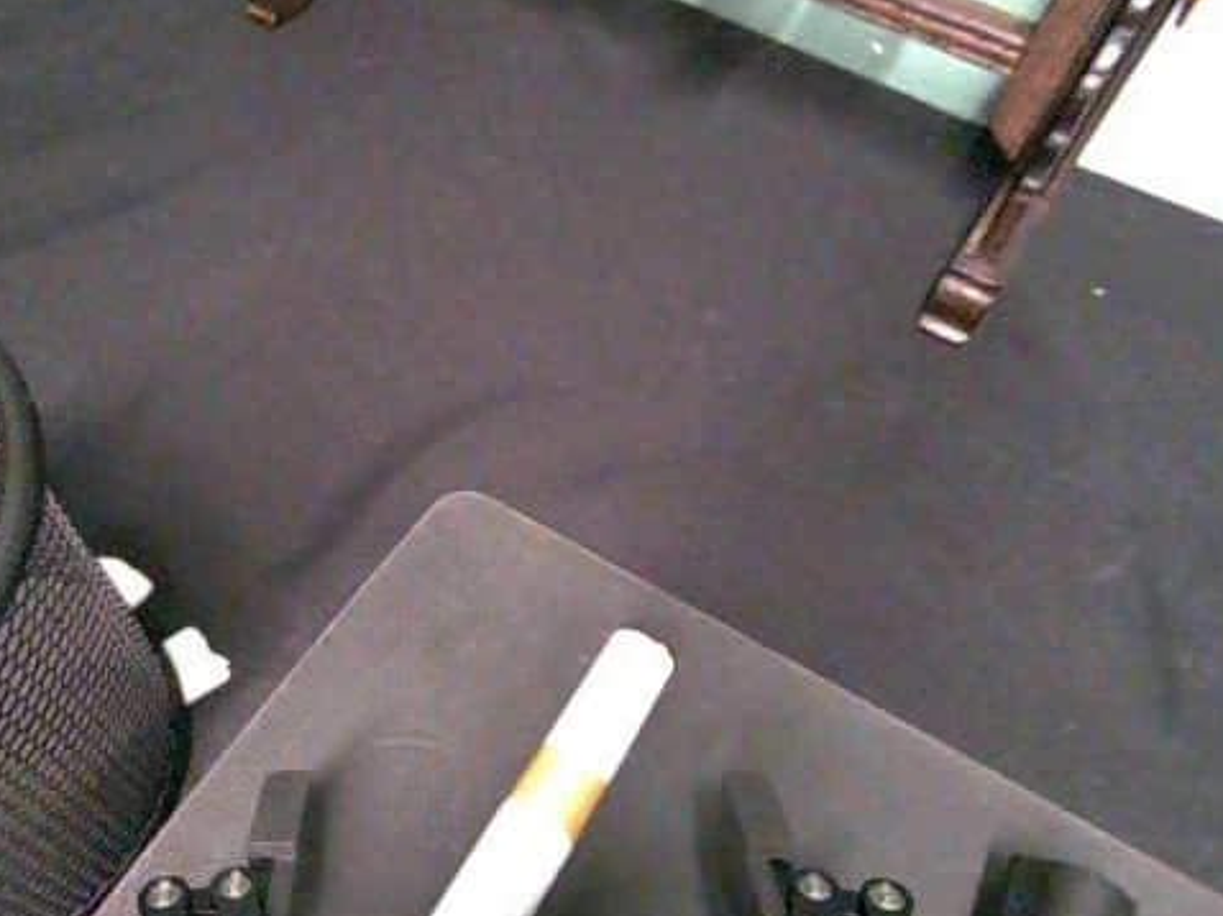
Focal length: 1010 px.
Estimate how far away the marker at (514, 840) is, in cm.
18.5
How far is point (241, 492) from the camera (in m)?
0.243
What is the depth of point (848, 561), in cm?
23.3
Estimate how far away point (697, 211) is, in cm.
30.3
